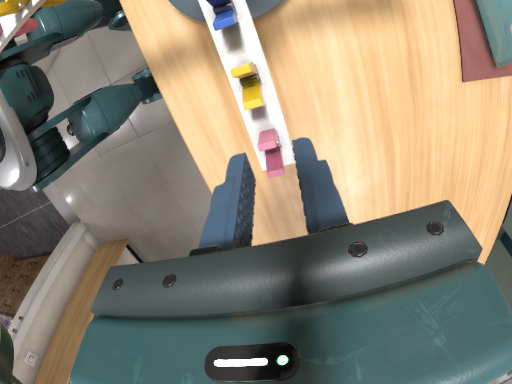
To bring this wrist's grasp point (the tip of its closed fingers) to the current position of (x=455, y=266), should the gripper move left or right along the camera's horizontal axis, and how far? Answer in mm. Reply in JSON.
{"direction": "right", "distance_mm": 34}

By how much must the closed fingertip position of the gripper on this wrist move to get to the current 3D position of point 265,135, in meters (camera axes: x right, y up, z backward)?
(-0.004, 0.015, -0.001)

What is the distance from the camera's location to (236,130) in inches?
14.74

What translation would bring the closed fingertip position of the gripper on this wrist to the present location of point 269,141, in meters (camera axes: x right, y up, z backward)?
(-0.003, 0.009, 0.011)

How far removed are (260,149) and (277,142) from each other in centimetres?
2.1

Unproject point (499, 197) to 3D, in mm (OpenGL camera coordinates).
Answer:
(564, -13, -417)

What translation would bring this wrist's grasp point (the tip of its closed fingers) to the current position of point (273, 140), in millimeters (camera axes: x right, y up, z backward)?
(0, 10, 11)

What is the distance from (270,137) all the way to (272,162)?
17 millimetres

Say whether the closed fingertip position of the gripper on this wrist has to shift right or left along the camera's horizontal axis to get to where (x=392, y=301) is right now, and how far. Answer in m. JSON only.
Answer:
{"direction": "right", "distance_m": 0.017}

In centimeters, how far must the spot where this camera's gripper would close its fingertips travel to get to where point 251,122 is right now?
2.9

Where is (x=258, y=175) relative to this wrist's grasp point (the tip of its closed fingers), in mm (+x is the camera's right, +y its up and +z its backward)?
(-6, 8, -267)

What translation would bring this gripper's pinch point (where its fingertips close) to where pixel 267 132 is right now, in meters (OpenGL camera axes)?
(-0.003, 0.018, -0.004)

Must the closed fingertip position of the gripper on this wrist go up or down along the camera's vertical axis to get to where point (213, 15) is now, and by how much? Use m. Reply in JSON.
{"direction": "up", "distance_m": 0.078}

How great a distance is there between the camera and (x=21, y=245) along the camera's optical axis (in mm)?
2088

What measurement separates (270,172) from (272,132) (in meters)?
0.024

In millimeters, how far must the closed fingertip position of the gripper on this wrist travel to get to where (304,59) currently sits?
228

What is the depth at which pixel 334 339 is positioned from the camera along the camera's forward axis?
4.1 centimetres

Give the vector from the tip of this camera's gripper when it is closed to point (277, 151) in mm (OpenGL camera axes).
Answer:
(3, 7, -9)

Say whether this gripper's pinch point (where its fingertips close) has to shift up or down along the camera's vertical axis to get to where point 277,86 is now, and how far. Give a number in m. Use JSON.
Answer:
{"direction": "up", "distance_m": 0.124}

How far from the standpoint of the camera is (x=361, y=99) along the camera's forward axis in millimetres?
335
